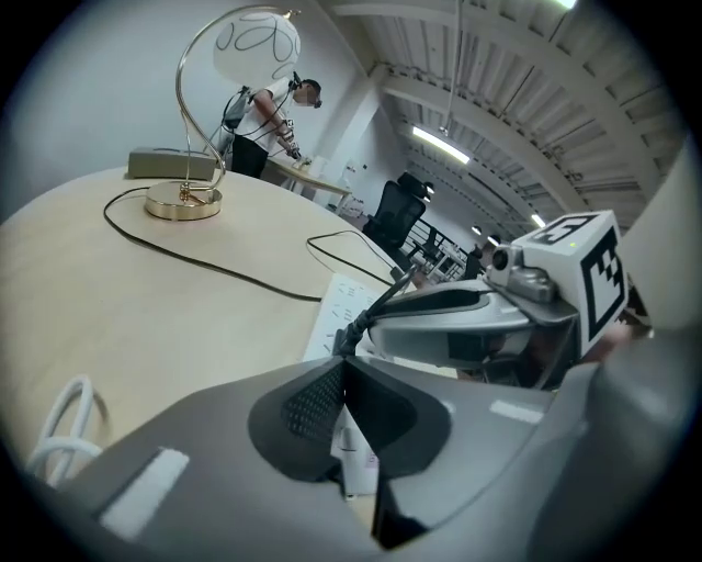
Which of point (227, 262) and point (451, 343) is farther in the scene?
point (227, 262)

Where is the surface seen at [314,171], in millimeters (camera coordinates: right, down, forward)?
(-353, -1090, 1502)

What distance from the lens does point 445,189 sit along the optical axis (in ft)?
13.214

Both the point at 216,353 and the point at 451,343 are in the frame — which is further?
the point at 216,353

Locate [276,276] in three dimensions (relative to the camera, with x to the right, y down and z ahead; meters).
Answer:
(-0.096, -0.003, 0.210)

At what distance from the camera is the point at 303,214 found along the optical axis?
0.455 meters

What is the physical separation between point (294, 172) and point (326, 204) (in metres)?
1.687

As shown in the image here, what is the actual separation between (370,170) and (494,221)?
403.1cm

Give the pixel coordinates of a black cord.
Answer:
(218,268)

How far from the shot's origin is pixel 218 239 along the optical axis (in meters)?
0.204

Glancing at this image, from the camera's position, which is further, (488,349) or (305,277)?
(305,277)

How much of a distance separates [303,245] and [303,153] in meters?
2.363

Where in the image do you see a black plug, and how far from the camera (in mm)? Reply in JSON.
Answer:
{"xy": [353, 335], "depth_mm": 137}

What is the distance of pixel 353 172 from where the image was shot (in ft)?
9.683

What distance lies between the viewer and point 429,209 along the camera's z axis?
435.1cm

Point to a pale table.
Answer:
(132, 330)

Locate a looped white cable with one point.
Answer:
(65,423)

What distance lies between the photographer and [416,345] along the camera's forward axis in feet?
0.304

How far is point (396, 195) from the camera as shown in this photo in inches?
55.74

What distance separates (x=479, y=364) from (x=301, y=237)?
13.42 inches

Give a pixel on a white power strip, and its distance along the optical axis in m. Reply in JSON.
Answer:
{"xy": [339, 312], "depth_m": 0.170}

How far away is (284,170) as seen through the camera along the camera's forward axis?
3.948ft

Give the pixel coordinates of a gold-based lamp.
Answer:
(182, 201)
